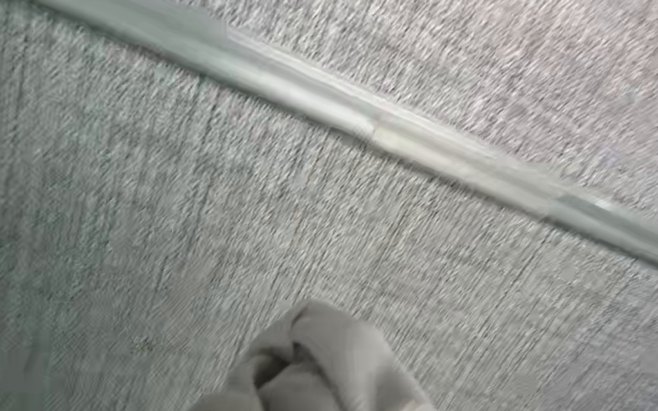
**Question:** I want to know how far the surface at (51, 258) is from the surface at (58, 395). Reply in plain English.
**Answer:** Somewhere around 6.3 in.

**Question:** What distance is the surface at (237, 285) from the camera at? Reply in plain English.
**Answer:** Maybe 17.6 in.

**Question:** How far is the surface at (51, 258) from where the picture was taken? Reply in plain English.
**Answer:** 16.1 in from the camera.

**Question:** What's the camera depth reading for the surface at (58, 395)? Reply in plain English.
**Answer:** Estimated at 18.8 in.

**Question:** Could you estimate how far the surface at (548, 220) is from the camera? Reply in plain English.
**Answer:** 17.5 in from the camera.

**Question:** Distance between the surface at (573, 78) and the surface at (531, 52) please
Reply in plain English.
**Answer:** Straight line: 2.0 in.

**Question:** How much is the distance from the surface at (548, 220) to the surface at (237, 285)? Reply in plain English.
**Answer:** Looks like 13.0 in.

